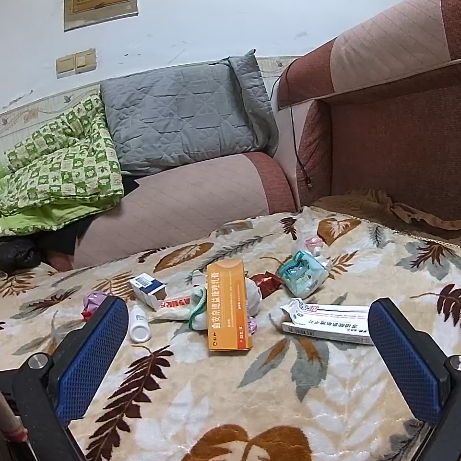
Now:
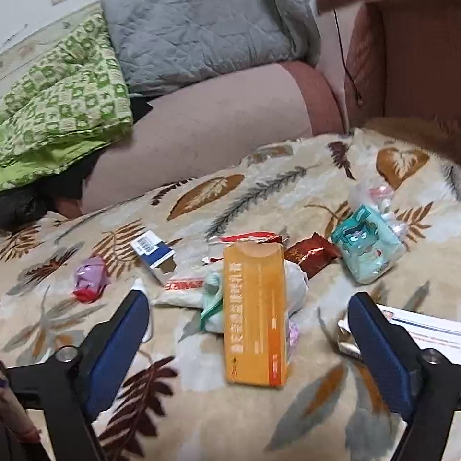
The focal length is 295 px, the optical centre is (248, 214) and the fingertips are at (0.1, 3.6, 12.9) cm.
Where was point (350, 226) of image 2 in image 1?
[291, 264]
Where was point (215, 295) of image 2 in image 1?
[199, 301]
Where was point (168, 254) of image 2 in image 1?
[160, 286]
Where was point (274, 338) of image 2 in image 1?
[240, 316]
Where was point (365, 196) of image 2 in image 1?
[302, 246]
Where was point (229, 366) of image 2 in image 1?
[210, 340]
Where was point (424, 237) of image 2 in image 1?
[347, 271]
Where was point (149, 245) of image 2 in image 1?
[145, 282]
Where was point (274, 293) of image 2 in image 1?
[239, 287]
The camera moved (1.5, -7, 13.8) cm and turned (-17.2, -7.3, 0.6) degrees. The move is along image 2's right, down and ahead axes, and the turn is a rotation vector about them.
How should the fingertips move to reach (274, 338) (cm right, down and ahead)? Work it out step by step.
Same point in image 1: (240, 316)
Lens distortion: small
With the camera's turn undone = (240, 316) rotated by (17.2, 7.3, -0.6) degrees = (278, 224)
Parallax in y = 224 − 338 = -114 px
Pixels from centre = 224 − 214 = 10 px
Depth = (focal length × move down − pixels from centre × move ahead) ÷ parallax = (295 × (-7) − 10 × 13.8) ÷ (-114) = (-2065 − 138) ÷ (-114) = -2203 ÷ (-114) = 19.3 cm
Right of the camera ≈ 1.9 cm
Down from the camera ≈ 8.7 cm
Offset = (right, down, depth) − fingertips = (1.9, 8.7, 19.3) − (0.1, 3.6, 12.9) = (1.8, 5.1, 6.4) cm
Between the fingers? no
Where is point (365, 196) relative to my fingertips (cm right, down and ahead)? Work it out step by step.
Same point in image 1: (302, 246)
Lens distortion: small
With the camera's turn undone = (302, 246) rotated by (17.2, 7.3, -0.6) degrees = (343, 155)
Parallax in y = 155 − 196 = -41 px
Pixels from centre = 155 − 214 = -59 px
Depth = (focal length × move down − pixels from centre × move ahead) ÷ parallax = (295 × (-7) − (-59) × 13.8) ÷ (-41) = (-2065 − (-814.2)) ÷ (-41) = -1250.8 ÷ (-41) = 30.5 cm
Right of the camera ≈ 12.8 cm
Down from the camera ≈ -1.9 cm
Offset = (right, down, depth) − fingertips = (12.8, -1.9, 30.5) − (0.1, 3.6, 12.9) = (12.7, -5.5, 17.6) cm
Between the fingers? no
